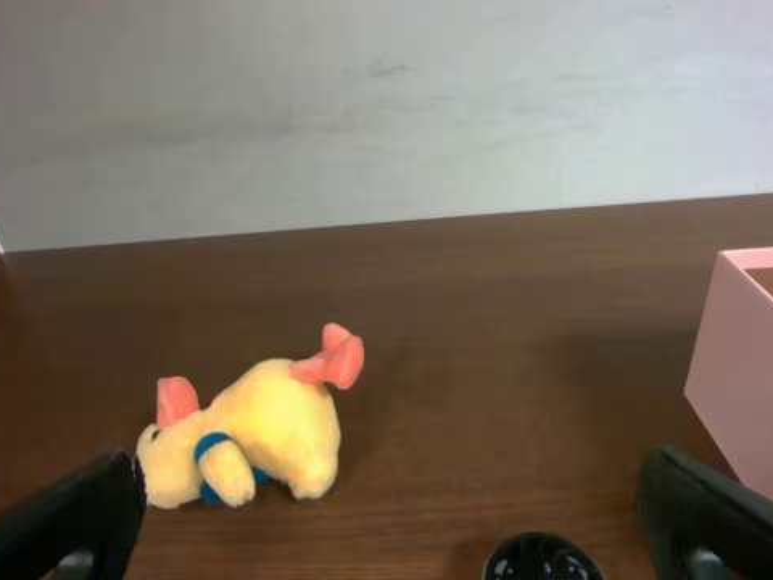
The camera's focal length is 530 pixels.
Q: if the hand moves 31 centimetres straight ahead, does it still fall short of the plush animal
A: No
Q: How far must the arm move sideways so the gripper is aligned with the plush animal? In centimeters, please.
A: Left 6.9 centimetres
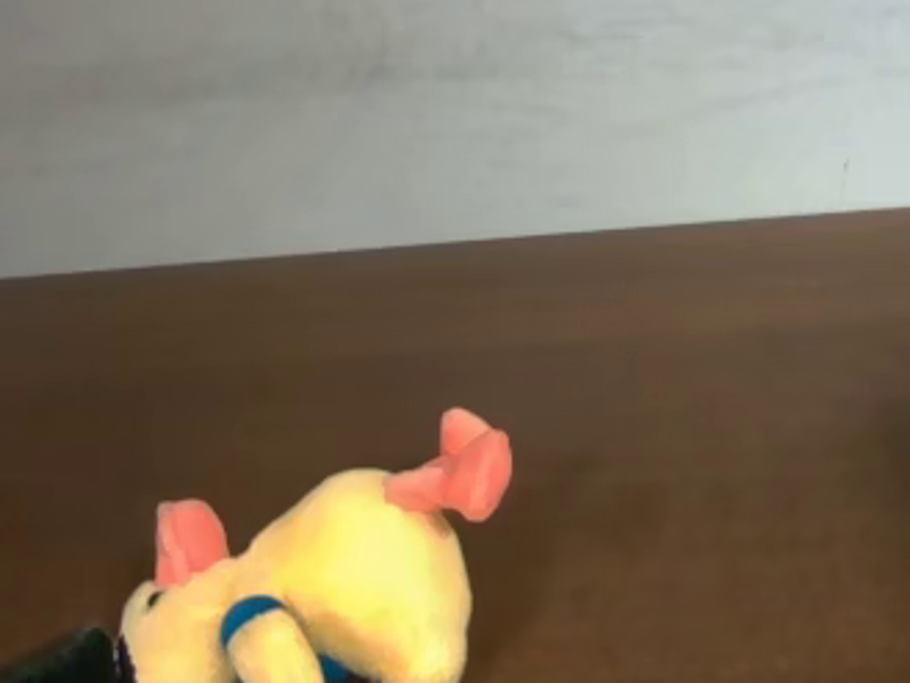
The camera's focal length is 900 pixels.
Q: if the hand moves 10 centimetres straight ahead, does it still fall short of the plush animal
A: Yes
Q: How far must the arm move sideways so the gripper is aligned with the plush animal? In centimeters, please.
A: Left 6.9 centimetres
